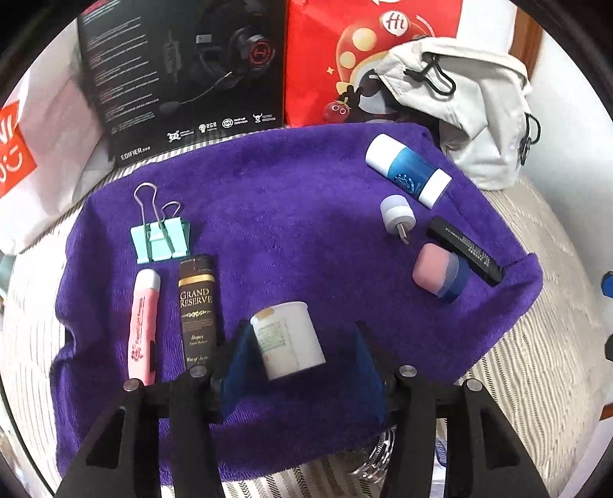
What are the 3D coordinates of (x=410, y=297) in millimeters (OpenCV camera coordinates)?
(70, 21, 140)

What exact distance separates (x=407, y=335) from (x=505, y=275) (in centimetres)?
11.4

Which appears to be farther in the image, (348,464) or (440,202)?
(440,202)

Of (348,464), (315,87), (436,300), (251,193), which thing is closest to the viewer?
(348,464)

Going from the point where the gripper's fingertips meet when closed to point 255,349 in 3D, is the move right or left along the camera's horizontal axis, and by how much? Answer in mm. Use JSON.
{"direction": "left", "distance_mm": 23}

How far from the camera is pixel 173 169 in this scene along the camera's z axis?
0.154 meters

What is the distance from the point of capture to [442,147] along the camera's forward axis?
0.222 m

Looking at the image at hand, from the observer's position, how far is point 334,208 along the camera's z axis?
174mm

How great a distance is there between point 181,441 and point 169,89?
27.0 cm

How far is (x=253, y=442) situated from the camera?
9.4 cm

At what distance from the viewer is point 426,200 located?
0.171m

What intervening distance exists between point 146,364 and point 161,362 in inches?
0.43

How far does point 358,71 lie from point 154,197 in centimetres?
23.4

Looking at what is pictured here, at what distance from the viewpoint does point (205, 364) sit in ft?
0.259

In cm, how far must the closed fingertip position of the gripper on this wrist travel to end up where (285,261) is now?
4.3

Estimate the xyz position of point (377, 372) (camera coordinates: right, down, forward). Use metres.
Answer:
(0.027, 0.039, 0.076)

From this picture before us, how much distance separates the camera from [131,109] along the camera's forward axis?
15.4 centimetres

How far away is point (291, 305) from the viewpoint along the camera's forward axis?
4.15 inches

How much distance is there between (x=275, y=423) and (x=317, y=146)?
206 mm

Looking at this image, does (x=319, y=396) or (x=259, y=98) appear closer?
(x=319, y=396)

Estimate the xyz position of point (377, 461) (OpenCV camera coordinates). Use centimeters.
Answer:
(4.2, 10.9, 9.2)

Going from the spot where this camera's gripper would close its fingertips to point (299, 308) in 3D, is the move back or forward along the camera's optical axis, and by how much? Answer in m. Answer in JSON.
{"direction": "back", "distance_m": 0.024}

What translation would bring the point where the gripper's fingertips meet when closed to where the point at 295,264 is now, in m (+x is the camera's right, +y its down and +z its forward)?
(-0.004, -0.036, 0.017)

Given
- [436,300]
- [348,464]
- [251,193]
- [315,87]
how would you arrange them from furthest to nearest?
[315,87], [251,193], [436,300], [348,464]

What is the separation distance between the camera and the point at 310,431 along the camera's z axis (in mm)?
99

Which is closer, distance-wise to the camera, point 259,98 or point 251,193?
point 251,193

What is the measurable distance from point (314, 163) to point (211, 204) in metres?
0.095
